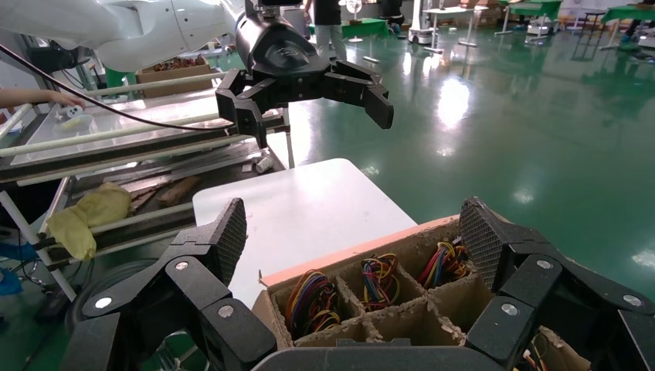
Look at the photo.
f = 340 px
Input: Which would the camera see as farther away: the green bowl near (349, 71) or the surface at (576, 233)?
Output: No green bowl in view, so I can't say.
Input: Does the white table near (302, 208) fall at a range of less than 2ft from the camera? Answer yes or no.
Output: No
